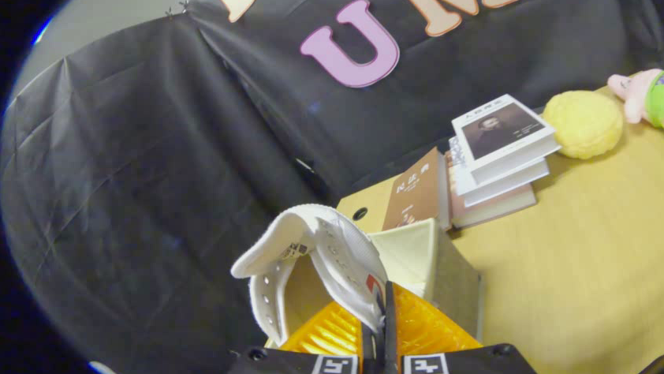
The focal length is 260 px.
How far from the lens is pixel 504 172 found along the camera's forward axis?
36.4 cm

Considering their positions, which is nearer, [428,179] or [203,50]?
[428,179]

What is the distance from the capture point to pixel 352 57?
79.8 centimetres

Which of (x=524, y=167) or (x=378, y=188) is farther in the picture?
(x=378, y=188)

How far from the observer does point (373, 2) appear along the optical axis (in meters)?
0.624

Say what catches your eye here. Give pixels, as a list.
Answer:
- white shoe (319,259)

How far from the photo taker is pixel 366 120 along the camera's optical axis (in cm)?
94.2

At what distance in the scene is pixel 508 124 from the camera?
0.407 meters

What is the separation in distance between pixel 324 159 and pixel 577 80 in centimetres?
104.4

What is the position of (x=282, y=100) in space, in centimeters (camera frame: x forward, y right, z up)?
(103.8, -22.3, 41.5)

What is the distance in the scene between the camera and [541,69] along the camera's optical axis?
51.4cm

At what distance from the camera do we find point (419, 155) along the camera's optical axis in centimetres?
94.0

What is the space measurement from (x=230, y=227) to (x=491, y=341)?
0.847 meters

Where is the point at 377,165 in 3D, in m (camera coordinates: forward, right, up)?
(1.058, 0.186, 0.104)

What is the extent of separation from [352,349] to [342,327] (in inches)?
0.67

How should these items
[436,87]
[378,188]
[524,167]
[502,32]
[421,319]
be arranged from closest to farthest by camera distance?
1. [421,319]
2. [524,167]
3. [502,32]
4. [436,87]
5. [378,188]

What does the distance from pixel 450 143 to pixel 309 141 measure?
25.44 inches

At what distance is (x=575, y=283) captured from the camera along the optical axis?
0.198 m
